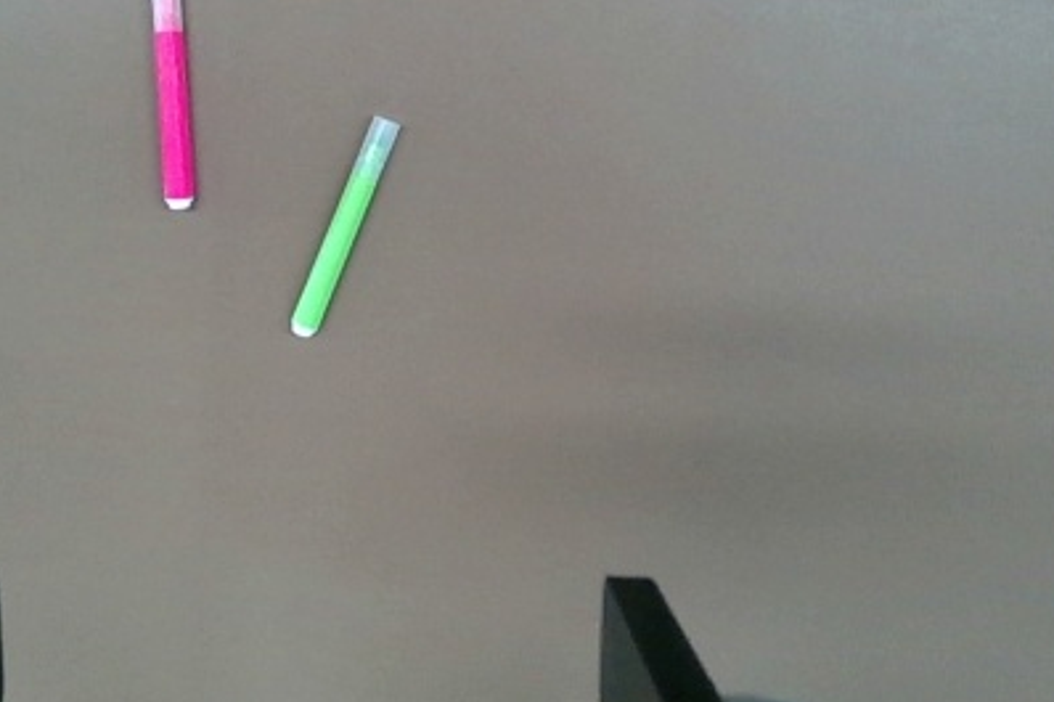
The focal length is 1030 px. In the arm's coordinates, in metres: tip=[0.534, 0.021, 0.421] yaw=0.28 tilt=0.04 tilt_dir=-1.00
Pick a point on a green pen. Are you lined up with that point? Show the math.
Green pen: pixel (345, 229)
Going straight down, the gripper lands at: (345, 221)
Offset right in the picture ≈ 0.001 m
Offset up in the picture ≈ -0.004 m
Picture right, in the arm's axes = (cos(yaw), sin(yaw)) = (cos(0.28), sin(0.28)) = (0.961, 0.276)
Picture up, in the arm's axes = (-sin(yaw), cos(yaw)) = (-0.276, 0.961)
Move = offset right · picture right + offset up · picture up = 0.001 · (0.961, 0.276) + (-0.004) · (-0.276, 0.961) = (0.002, -0.004) m
Goal = tip + move = (0.534, 0.021) + (0.002, -0.004) = (0.536, 0.017) m
Length of the move = √(0.002² + (-0.004)²) = 0.004 m
Lined up (within 0.02 m)? 0.004 < 0.02, so yes
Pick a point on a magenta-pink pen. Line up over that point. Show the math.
Magenta-pink pen: pixel (173, 88)
Going straight down, the gripper lands at: (345, 221)
Offset right in the picture ≈ -0.093 m
Offset up in the picture ≈ 0.076 m
Picture right, in the arm's axes = (cos(yaw), sin(yaw)) = (cos(0.28), sin(0.28)) = (0.961, 0.276)
Picture up, in the arm's axes = (-sin(yaw), cos(yaw)) = (-0.276, 0.961)
Move = offset right · picture right + offset up · picture up = -0.093 · (0.961, 0.276) + 0.076 · (-0.276, 0.961) = (-0.110, 0.047) m
Goal = tip + move = (0.534, 0.021) + (-0.110, 0.047) = (0.424, 0.068) m
Length of the move = √((-0.110)² + 0.047²) = 0.120 m
Lined up before moving (within 0.02 m)? 0.120 ≥ 0.02, so no
